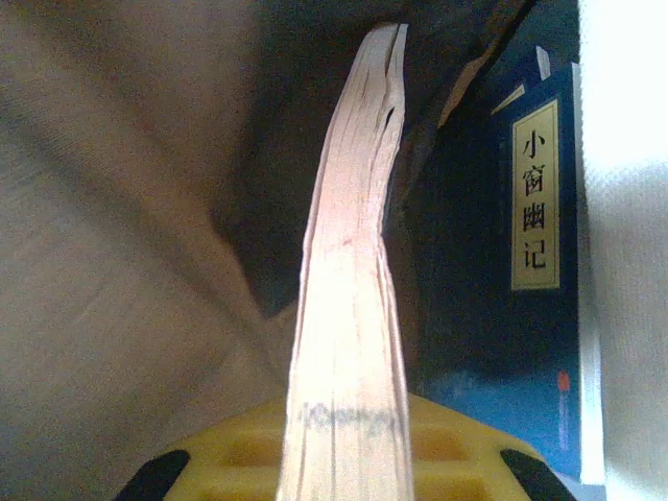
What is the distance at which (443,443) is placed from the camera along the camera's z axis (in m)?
0.066

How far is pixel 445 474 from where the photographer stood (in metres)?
0.057

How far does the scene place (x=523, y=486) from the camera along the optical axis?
54mm

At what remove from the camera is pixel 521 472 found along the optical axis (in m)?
0.058

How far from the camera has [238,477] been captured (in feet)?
0.189

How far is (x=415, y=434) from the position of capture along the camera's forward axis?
70 mm

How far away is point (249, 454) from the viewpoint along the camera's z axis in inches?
2.64

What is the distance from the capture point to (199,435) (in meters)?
0.068

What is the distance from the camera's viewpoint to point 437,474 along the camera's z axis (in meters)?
0.057
